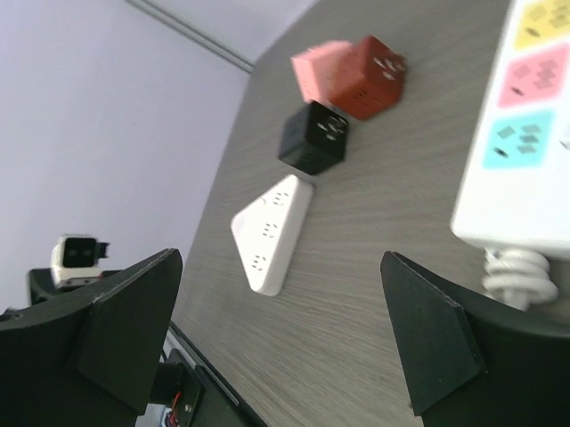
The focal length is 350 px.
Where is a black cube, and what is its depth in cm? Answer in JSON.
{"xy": [315, 132], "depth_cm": 39.0}
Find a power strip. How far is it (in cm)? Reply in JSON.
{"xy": [265, 229], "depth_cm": 43.8}
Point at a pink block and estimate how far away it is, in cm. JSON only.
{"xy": [313, 64], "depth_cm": 38.8}
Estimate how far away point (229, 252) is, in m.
0.620
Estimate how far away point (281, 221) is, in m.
0.420
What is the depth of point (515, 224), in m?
0.185
